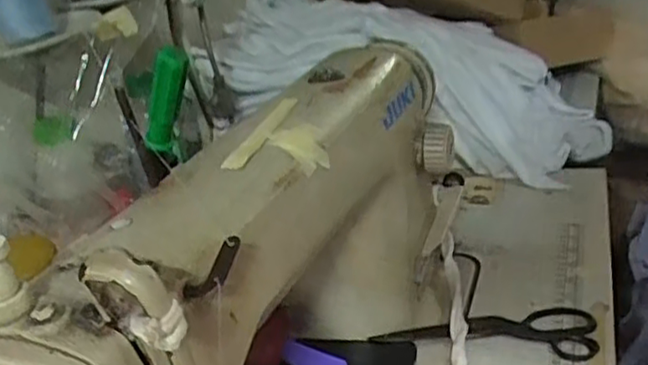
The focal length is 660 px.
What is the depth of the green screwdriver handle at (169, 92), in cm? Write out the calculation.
Opposite edges: (174, 46), (157, 151)
Real size ≈ 8.3 cm
Size in the image = sqrt((174 - 157)^2 + (151 - 46)^2) = 106 px
Distance = focal length * real size / size in the image = 660 * 8.3 / 106 = 51.7 cm
